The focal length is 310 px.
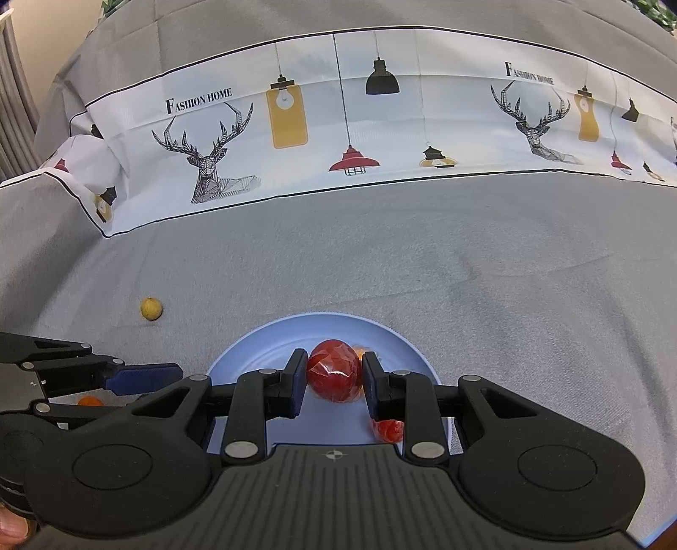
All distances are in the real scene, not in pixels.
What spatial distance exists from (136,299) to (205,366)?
0.16 meters

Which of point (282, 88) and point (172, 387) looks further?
point (282, 88)

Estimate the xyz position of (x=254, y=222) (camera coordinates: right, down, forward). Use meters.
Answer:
(-0.110, -0.083, 0.419)

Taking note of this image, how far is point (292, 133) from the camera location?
0.50 m

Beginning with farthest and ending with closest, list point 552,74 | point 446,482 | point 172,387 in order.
point 552,74
point 172,387
point 446,482

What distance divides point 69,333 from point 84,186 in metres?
0.25

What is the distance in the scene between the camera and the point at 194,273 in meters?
0.37

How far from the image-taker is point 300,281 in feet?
1.11

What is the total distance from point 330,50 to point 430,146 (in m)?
0.24

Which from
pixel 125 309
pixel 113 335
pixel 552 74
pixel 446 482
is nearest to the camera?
pixel 446 482

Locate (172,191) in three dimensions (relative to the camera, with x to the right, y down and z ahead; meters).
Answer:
(-0.295, -0.167, 0.505)

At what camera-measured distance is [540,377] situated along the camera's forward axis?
224mm

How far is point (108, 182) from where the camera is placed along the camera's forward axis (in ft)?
1.50

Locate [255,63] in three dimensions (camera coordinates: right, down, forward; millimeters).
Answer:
(-135, -376, 434)

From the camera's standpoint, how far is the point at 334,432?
0.737 ft

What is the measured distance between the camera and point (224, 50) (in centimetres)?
41.6

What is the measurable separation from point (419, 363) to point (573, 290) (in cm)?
20.6

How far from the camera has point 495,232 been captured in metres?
0.35

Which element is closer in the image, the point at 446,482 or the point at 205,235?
the point at 446,482

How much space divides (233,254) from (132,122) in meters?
0.37

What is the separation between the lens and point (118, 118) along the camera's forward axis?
431 mm

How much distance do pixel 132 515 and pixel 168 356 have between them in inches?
11.64

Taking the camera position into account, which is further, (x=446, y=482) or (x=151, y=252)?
(x=151, y=252)
